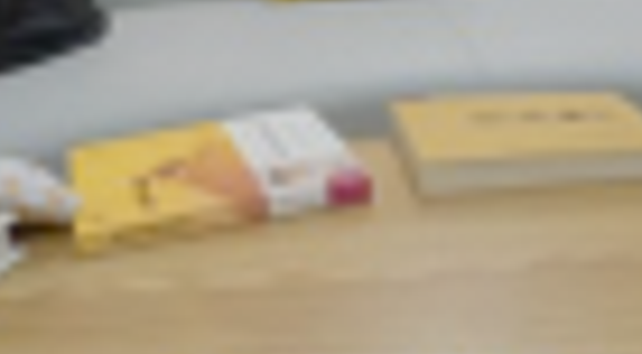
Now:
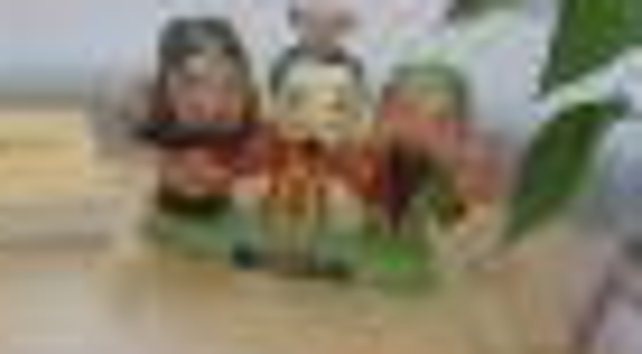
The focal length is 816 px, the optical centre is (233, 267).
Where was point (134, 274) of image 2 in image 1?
out of view
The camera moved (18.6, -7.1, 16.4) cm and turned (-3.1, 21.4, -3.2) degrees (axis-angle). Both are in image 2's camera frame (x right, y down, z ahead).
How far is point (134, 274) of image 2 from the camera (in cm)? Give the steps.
Match in image 1: out of view, so can't triangulate
Depth ≈ 43.9 cm
